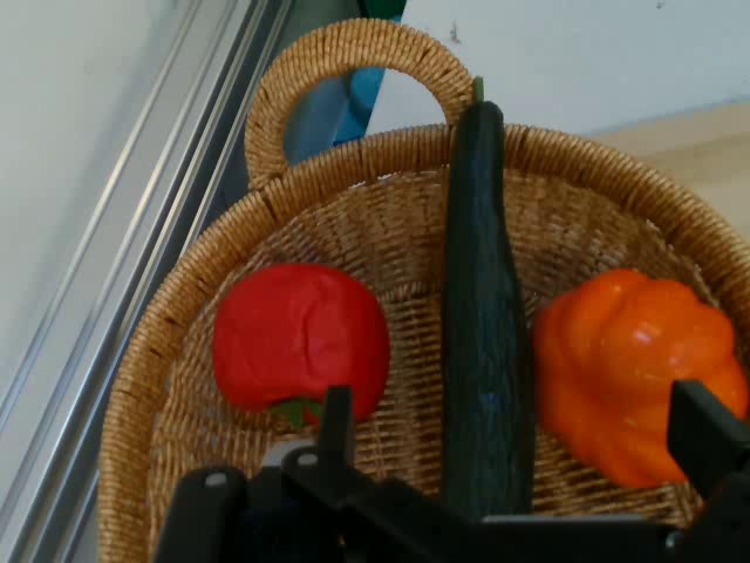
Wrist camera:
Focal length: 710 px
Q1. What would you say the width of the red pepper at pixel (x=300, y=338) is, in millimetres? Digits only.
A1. 74

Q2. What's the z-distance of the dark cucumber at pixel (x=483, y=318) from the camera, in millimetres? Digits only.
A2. 264

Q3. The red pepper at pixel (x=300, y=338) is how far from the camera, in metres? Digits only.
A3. 0.282

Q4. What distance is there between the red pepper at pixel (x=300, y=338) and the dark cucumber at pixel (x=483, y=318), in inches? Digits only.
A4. 2.9

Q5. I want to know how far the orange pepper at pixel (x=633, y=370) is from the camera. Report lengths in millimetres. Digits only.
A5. 241

